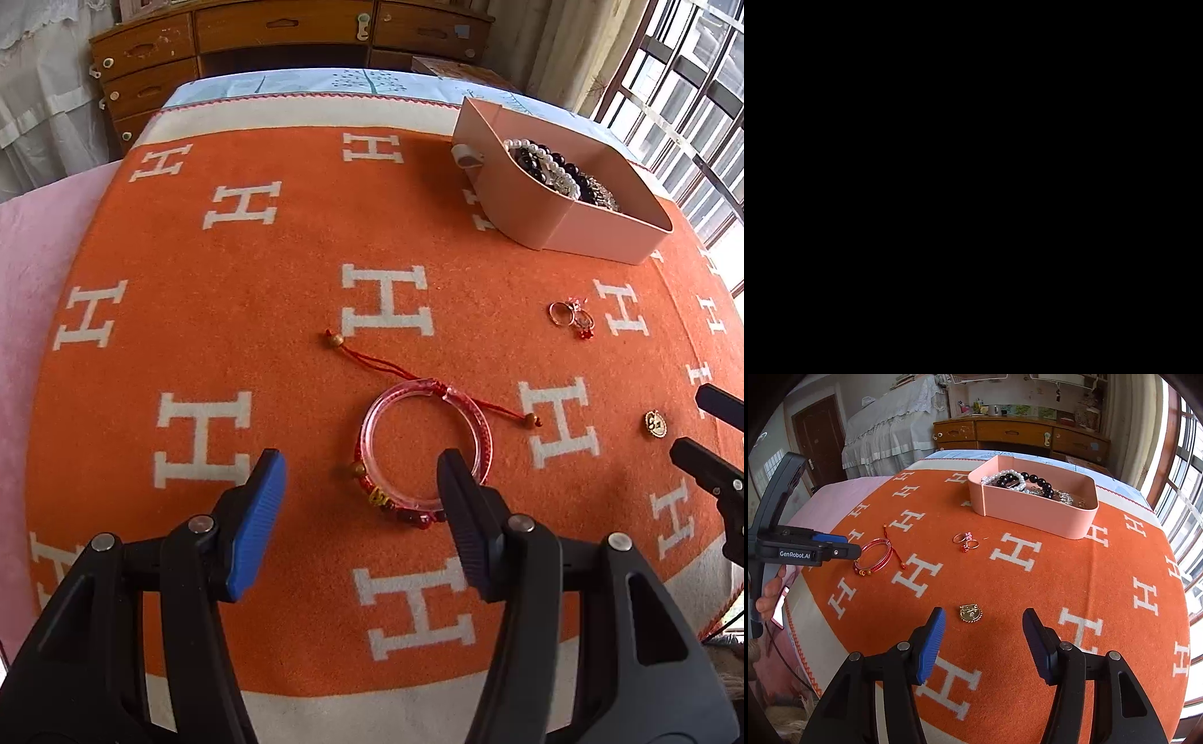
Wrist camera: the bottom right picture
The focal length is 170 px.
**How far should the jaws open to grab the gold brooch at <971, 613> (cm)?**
2.0 centimetres.

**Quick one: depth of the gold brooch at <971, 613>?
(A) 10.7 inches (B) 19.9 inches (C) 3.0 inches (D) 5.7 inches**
D

